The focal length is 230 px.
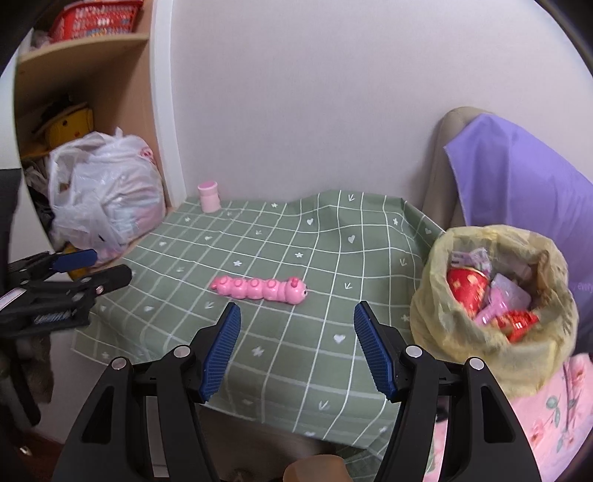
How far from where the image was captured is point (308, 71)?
1.116ft

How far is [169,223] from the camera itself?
487mm

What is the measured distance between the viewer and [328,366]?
246 millimetres

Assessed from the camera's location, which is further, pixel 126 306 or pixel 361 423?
pixel 126 306

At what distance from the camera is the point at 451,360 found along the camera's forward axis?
0.176 meters

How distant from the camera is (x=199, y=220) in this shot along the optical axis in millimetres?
495

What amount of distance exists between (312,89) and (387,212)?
11.17 inches

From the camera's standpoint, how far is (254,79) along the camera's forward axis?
36.8 centimetres

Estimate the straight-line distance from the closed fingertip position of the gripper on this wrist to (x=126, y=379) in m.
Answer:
0.098

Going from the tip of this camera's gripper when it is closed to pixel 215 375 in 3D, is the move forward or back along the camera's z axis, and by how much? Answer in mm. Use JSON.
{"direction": "back", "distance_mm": 56}

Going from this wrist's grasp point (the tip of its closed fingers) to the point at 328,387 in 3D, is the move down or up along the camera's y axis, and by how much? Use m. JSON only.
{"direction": "down", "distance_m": 0.121}

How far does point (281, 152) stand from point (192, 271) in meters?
0.305

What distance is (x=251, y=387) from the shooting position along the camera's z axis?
0.233 metres

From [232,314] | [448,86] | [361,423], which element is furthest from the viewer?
[448,86]

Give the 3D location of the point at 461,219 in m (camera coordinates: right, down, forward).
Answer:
(0.304, -0.055, 0.339)

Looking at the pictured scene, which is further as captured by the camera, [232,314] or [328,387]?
[328,387]

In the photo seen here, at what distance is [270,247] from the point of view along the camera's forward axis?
0.425 meters

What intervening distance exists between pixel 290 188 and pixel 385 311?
34.0 cm

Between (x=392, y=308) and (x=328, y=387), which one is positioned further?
(x=392, y=308)

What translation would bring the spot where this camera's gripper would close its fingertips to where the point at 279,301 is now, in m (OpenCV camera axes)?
(-0.026, 0.039, 0.196)

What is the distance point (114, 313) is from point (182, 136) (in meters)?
0.445

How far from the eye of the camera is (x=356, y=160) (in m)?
0.435

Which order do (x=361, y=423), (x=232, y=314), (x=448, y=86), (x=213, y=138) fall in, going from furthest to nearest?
(x=213, y=138)
(x=448, y=86)
(x=361, y=423)
(x=232, y=314)

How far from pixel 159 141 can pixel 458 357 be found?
681 mm

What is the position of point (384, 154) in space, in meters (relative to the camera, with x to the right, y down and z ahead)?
(0.178, -0.193, 0.410)

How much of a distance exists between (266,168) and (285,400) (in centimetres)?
45.5

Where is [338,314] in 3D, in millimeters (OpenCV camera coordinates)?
(58, 92, 309)
